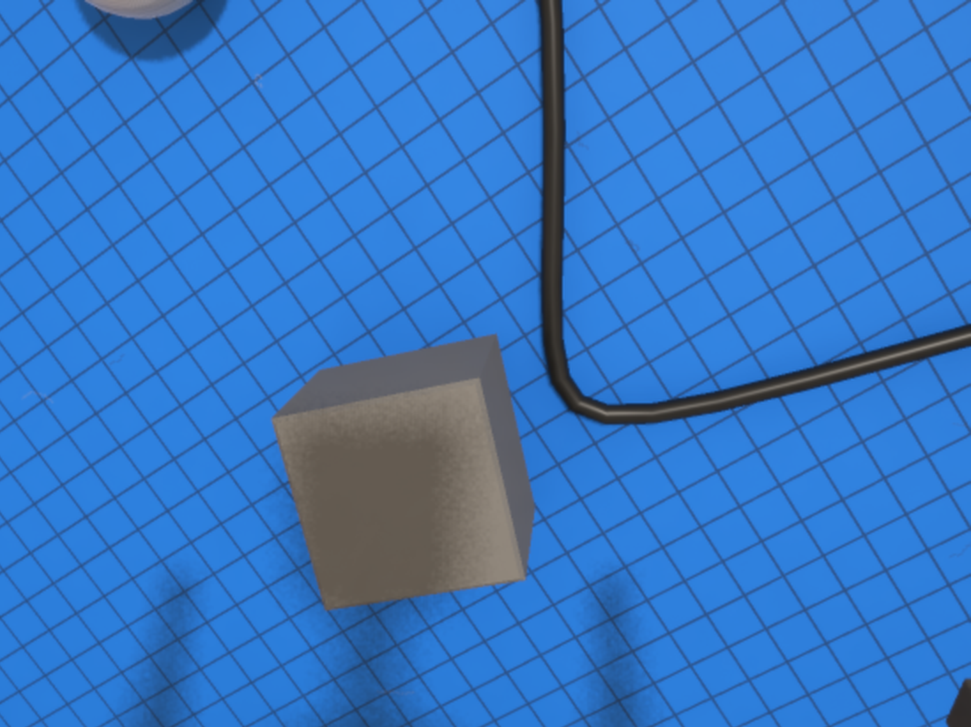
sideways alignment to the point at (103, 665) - 0.089 m left
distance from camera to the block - 0.229 m
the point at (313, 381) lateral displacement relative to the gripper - 0.024 m left
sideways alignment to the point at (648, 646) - 0.062 m right
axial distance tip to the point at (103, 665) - 0.144 m
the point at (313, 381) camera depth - 0.260 m
